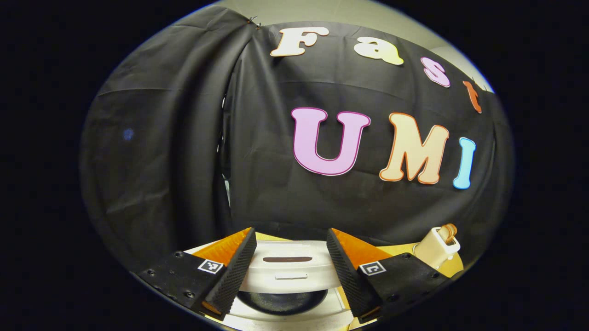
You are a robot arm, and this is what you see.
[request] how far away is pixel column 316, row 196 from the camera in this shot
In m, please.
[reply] 0.586 meters
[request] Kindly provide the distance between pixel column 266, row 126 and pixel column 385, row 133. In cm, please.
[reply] 44.7 centimeters
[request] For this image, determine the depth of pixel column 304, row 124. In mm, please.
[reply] 526 millimeters
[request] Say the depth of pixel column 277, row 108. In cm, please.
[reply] 53.4 centimeters
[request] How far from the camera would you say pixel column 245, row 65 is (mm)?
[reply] 472 millimeters
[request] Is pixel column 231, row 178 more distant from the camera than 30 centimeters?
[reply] Yes
